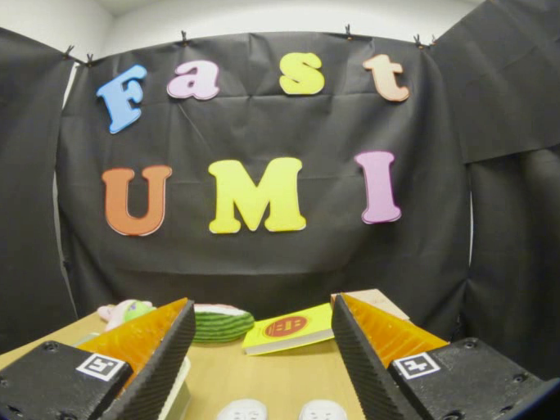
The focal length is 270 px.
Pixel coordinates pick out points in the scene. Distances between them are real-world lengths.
Between the point at (286,105) and the point at (327,338), what's the distance?
1015mm

distance from camera to the point at (384,291)?
1016mm

Give the depth of the point at (458,111) relative to the camera.
1018mm

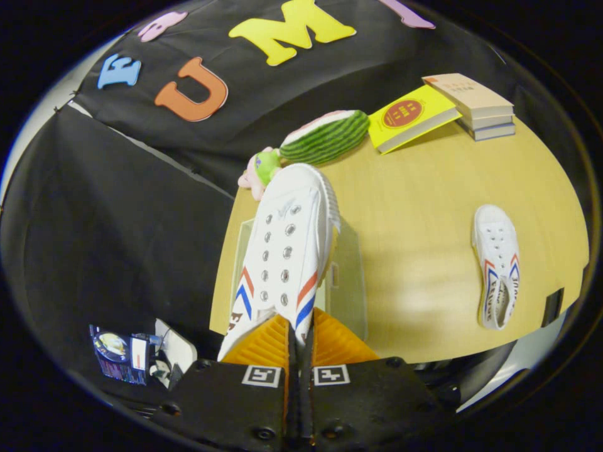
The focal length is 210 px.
Between the green striped plush toy seen at (325,137) and the wooden desk seen at (426,207), what's the distance?
339mm

distance from camera to the yellow book seen at (408,116)?
422mm

Give the depth of the wooden desk seen at (426,207) relative to the camera.
386mm

